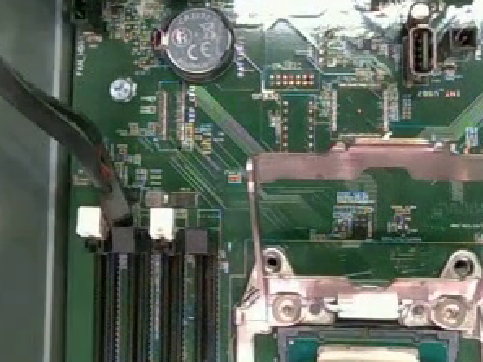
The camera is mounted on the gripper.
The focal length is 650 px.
How wide is the coin battery at [199, 43] where the fingers would close on it? Around 2 centimeters.
What distance separates the coin battery at [199, 43] from the camera? Around 19 centimeters.
